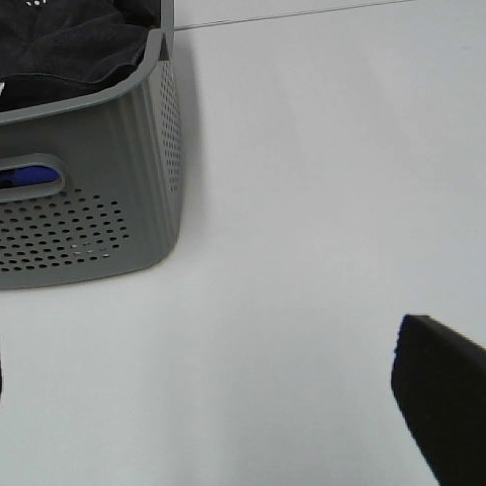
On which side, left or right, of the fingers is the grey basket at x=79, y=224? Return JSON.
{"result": "left"}
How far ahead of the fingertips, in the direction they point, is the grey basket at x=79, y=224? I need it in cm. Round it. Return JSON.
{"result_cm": 24}
